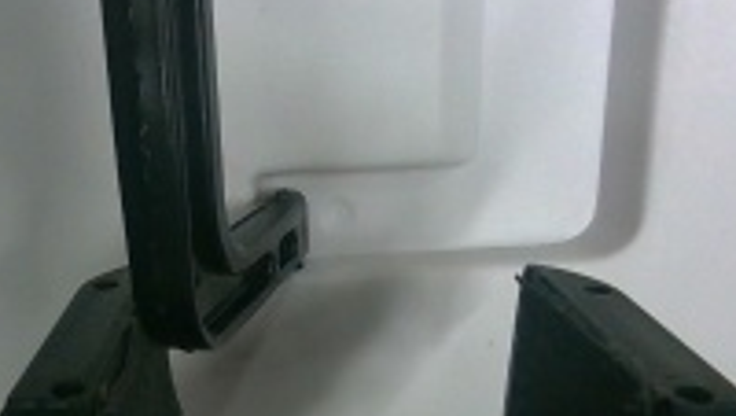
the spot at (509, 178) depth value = 13.2 centimeters.
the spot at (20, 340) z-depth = 12.1 centimeters.
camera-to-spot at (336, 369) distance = 13.2 centimeters.
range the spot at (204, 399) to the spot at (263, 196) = 3.6 centimeters.
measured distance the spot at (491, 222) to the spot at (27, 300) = 7.5 centimeters.
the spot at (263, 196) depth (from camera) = 12.5 centimeters.
